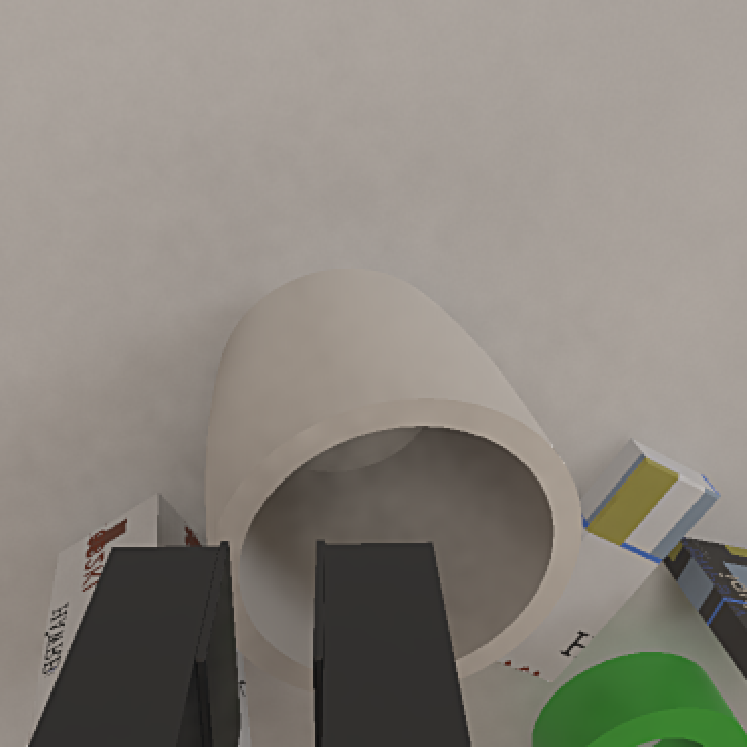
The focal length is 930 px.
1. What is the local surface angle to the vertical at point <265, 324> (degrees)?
around 6°
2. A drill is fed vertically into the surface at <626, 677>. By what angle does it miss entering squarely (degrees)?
around 90°
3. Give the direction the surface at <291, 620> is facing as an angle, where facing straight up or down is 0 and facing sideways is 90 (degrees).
around 89°
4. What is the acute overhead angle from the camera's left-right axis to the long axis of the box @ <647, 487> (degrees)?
around 57°
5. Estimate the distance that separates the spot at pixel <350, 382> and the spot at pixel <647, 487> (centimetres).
around 10.2 cm
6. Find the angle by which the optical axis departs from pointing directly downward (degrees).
around 31°
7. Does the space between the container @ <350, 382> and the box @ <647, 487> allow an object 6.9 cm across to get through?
no
